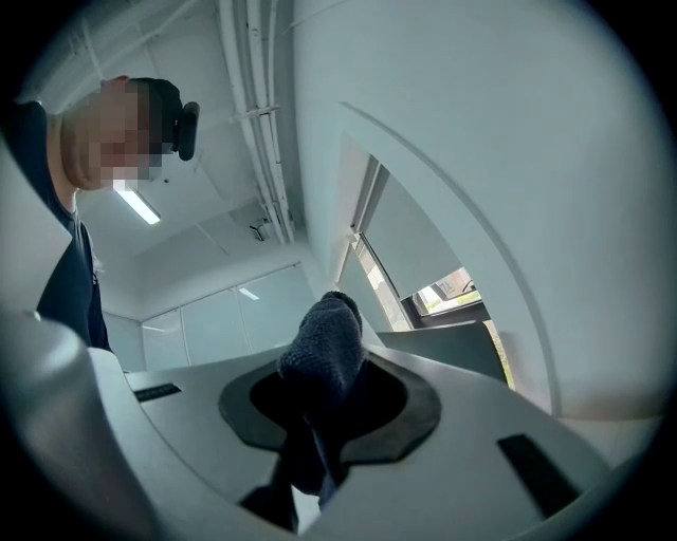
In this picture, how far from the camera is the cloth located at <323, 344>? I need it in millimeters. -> 72 mm
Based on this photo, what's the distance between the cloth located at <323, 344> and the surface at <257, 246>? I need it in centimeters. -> 336.2 cm
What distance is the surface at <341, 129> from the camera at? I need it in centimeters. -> 57.5 cm
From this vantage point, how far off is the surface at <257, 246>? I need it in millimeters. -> 2999 mm
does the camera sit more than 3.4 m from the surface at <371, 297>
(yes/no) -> no
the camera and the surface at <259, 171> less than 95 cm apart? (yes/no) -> no
